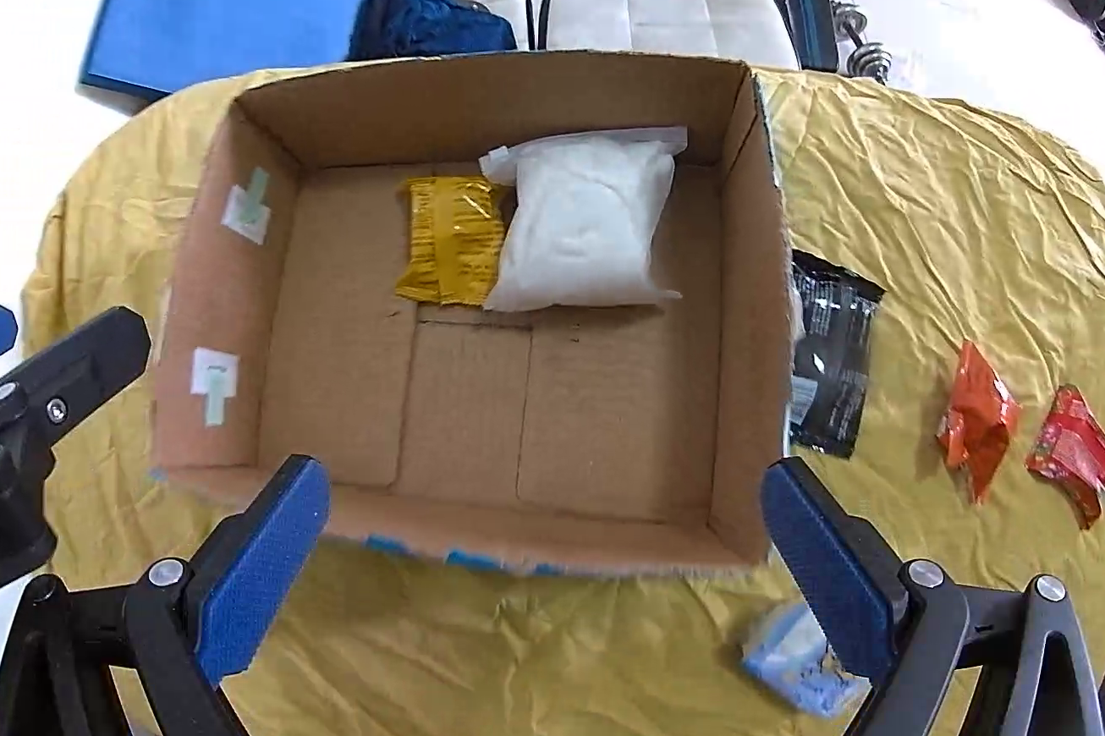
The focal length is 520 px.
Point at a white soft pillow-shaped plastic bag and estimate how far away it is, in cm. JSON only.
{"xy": [586, 237], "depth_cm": 27.1}
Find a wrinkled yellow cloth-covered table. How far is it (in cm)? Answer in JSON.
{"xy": [929, 178], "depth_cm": 30.8}
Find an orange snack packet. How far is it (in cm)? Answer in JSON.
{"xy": [977, 419], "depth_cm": 24.0}
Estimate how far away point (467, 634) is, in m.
0.288
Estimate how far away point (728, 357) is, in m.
0.285
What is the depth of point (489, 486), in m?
0.303
